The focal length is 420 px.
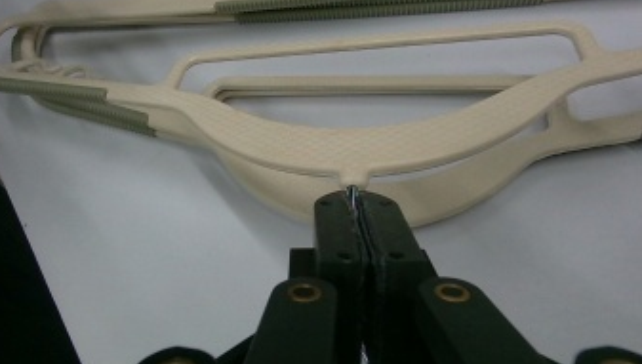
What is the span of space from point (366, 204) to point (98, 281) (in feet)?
0.426

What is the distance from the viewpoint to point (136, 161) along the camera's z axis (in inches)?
7.50

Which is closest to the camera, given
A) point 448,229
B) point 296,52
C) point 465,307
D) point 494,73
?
point 465,307

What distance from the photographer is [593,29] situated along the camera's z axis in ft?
0.579

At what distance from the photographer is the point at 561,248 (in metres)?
0.139

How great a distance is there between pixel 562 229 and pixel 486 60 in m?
0.079

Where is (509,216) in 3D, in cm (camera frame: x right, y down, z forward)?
(6.7, 1.2, 14.7)

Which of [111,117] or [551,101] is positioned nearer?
[551,101]

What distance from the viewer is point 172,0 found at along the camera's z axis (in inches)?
8.96

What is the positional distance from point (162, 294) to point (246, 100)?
94 mm

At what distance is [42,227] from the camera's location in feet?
0.603

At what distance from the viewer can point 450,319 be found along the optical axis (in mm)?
63

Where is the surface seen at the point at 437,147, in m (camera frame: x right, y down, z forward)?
(0.027, -0.008, 0.097)

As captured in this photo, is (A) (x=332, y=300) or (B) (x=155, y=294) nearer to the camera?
(A) (x=332, y=300)

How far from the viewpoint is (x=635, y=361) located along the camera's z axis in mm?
56

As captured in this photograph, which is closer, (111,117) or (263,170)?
(263,170)

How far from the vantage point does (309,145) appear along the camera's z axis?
4.11 inches

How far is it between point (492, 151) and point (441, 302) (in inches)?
4.04

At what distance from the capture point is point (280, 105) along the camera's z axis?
190 millimetres

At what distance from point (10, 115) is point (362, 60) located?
7.46 inches

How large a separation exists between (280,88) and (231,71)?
32 millimetres

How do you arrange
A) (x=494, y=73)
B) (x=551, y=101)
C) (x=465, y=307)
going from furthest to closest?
(x=494, y=73)
(x=551, y=101)
(x=465, y=307)

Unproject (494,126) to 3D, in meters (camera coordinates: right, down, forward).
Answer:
(0.041, -0.013, 0.098)
